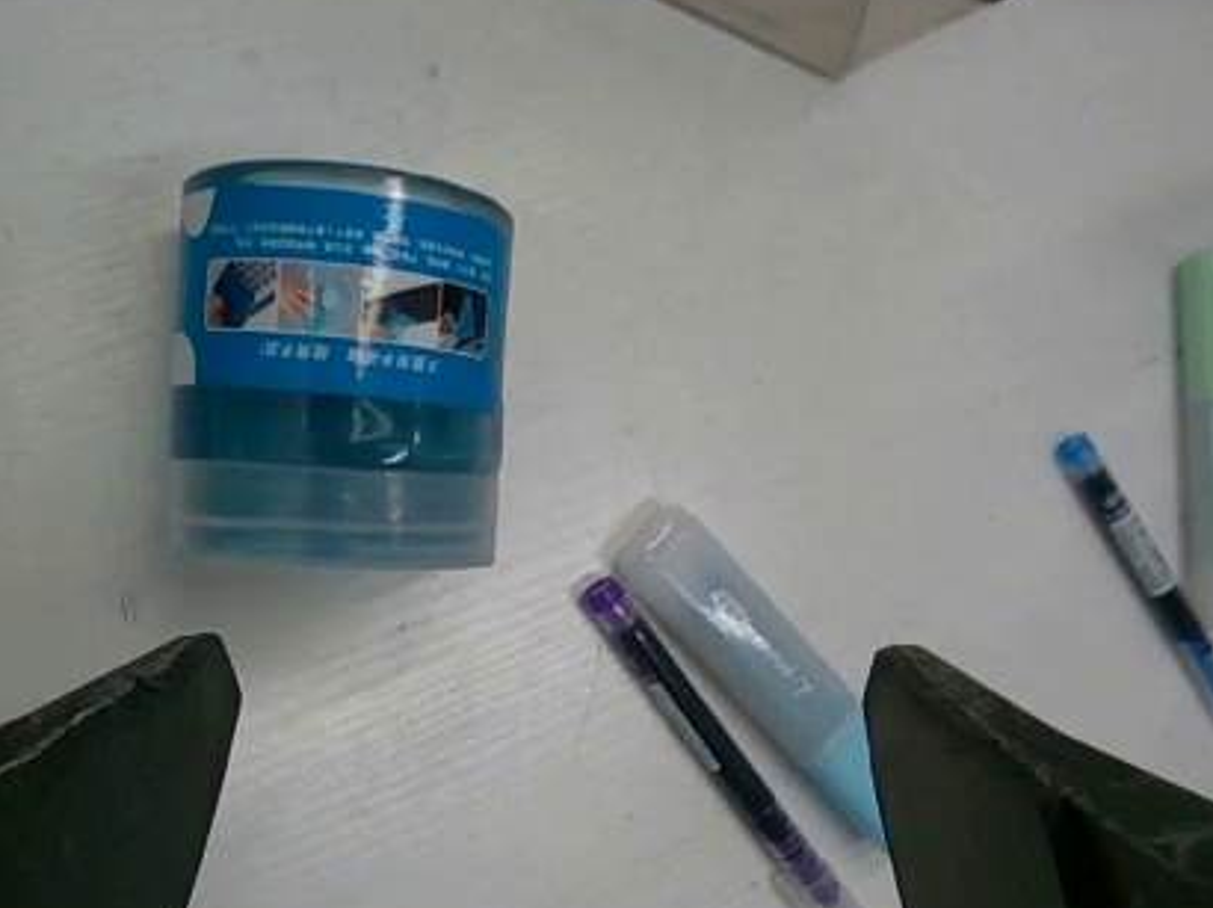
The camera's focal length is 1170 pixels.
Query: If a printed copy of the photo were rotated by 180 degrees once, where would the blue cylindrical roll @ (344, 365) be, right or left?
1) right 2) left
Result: 1)
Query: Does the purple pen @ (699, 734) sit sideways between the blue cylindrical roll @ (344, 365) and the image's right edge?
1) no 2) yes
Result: 2)
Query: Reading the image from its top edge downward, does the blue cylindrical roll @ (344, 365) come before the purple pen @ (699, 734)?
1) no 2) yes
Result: 2)
